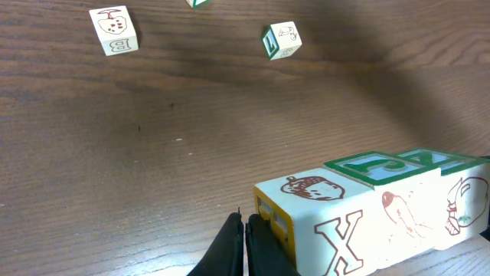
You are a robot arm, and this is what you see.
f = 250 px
> Looking at the gripper, is the whitish block seen at [112, 24] off to its left or its right?
[A] right [B] left
B
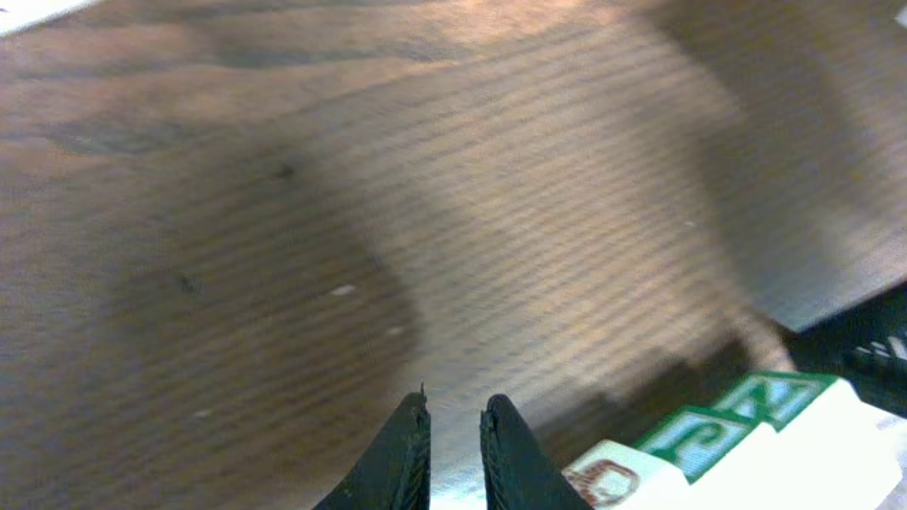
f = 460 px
> Looking at the gripper, is the whitish block seen at [621, 479] off to its left or its right?
[A] right [B] left
A
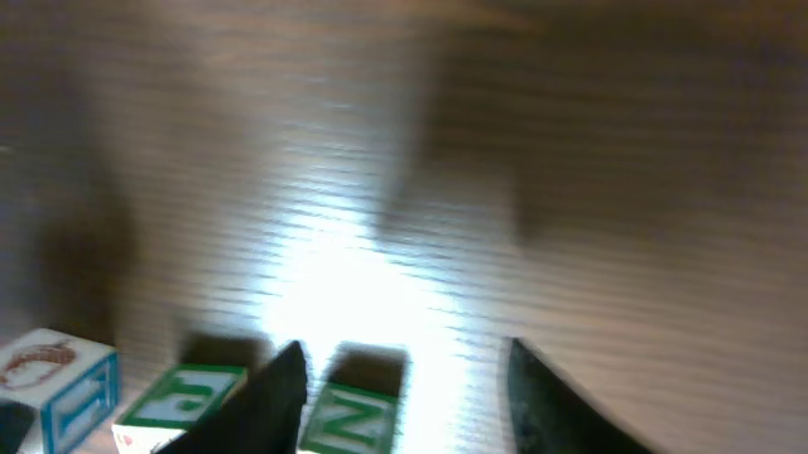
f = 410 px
> Looking at the gripper, is the green-printed cube seen at [351, 421] off to its left or its right?
[A] left [B] right
A
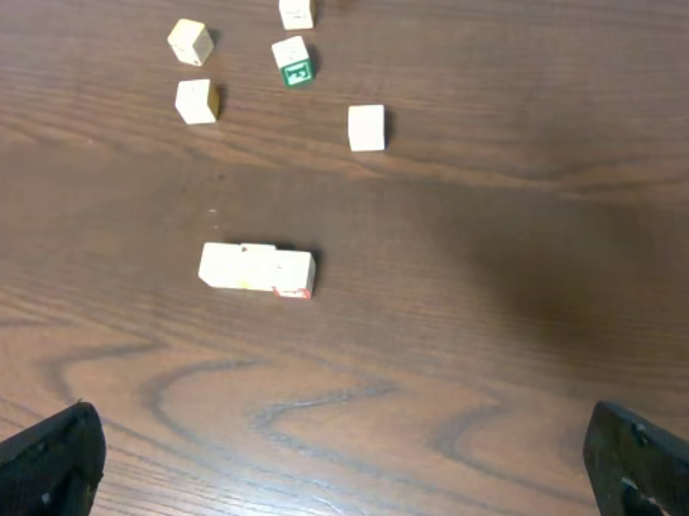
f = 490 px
> Looking at the gripper, is the green-printed cube seen at [291, 59] off to its left or its right?
[A] right [B] left
B
